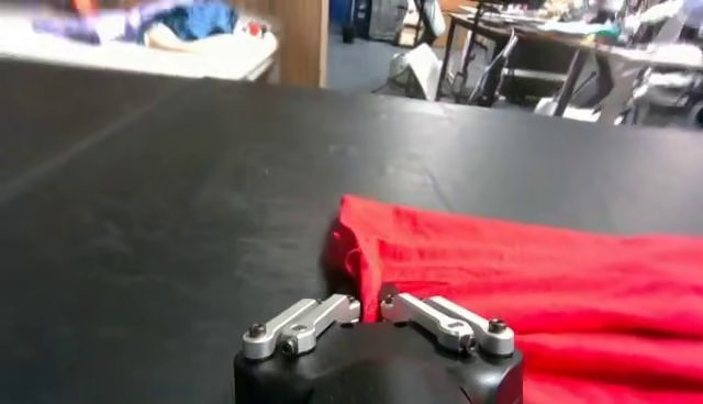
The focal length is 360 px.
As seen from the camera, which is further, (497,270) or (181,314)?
(497,270)

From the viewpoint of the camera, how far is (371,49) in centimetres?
529.5

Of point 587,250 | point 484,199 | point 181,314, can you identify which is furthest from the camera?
point 484,199

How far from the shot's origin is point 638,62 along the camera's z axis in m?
1.331

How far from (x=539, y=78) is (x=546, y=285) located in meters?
4.141

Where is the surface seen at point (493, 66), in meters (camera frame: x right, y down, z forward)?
(0.813, -0.782, 2.056)

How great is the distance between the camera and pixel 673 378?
21.0 cm

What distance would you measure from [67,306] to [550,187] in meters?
0.414

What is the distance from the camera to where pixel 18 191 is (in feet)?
0.904

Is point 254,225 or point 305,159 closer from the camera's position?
point 254,225

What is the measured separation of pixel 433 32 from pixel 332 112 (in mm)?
3612

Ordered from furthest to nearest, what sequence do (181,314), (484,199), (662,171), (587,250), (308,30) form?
(308,30) → (662,171) → (484,199) → (587,250) → (181,314)

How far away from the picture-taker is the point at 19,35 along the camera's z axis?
27.40 inches

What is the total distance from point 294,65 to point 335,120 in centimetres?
70.7

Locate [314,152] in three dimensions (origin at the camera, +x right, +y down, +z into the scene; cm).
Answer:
(-4.0, -5.5, 39.1)

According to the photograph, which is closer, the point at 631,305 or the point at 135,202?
the point at 631,305

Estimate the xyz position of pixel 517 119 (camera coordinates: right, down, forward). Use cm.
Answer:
(25.7, -13.0, 55.5)

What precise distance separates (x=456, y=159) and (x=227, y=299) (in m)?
0.297

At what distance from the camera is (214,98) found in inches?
19.66

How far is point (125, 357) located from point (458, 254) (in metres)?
0.212

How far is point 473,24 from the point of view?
2215 mm

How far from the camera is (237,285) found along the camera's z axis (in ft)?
0.720

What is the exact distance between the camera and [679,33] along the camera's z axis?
1.439 meters
